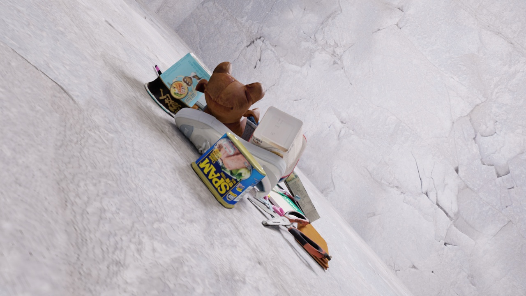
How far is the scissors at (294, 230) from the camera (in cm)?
81.5
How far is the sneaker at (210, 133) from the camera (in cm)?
72.9
